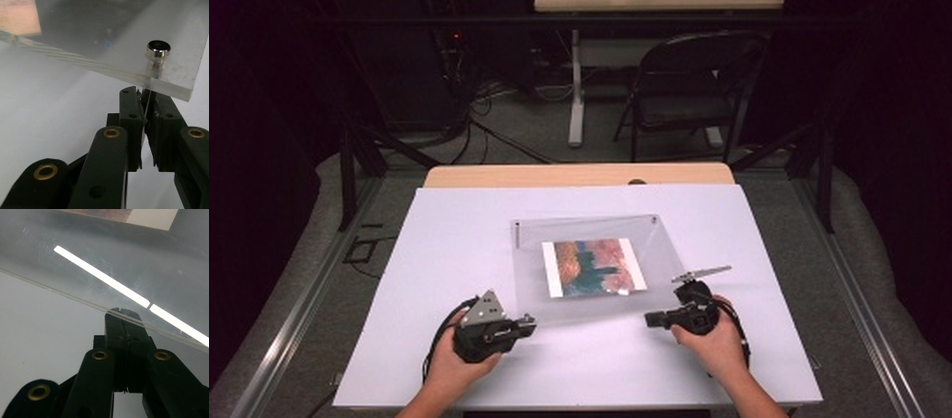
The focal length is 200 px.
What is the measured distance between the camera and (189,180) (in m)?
0.068

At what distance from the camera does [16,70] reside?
0.177 metres

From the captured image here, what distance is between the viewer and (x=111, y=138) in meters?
0.070

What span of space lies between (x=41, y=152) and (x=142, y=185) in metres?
0.070

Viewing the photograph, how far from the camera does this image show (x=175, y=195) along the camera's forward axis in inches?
4.73

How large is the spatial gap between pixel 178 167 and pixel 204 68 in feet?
0.450

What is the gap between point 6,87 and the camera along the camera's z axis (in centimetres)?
16.8

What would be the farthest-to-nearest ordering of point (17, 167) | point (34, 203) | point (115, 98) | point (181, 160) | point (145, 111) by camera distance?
1. point (115, 98)
2. point (17, 167)
3. point (145, 111)
4. point (181, 160)
5. point (34, 203)

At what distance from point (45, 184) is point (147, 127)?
5.8cm

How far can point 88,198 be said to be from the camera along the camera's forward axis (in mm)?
49

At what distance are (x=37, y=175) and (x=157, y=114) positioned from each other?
51 millimetres

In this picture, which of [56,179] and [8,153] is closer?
[56,179]

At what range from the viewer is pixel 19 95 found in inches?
6.41

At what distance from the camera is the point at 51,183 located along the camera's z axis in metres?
0.058

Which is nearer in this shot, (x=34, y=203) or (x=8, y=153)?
(x=34, y=203)

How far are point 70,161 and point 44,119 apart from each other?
38 millimetres

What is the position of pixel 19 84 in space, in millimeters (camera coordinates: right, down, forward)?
(-68, -16, 169)

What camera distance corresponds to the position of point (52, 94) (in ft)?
0.535

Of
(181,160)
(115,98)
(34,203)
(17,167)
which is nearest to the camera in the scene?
(34,203)

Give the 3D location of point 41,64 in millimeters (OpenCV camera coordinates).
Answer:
(-54, -35, 181)

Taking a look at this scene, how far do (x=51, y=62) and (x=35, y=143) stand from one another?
0.077 m

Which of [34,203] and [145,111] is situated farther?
[145,111]

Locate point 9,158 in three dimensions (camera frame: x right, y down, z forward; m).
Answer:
(-0.061, 0.035, 0.136)
